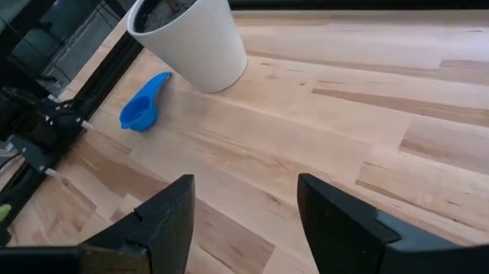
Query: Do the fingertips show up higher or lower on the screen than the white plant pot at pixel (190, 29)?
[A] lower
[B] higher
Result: [A]
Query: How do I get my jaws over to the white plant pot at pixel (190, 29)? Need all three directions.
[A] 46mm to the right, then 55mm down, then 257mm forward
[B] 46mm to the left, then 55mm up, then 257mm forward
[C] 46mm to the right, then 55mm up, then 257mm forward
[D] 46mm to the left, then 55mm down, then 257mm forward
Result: [B]
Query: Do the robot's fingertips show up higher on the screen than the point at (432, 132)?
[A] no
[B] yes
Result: [A]
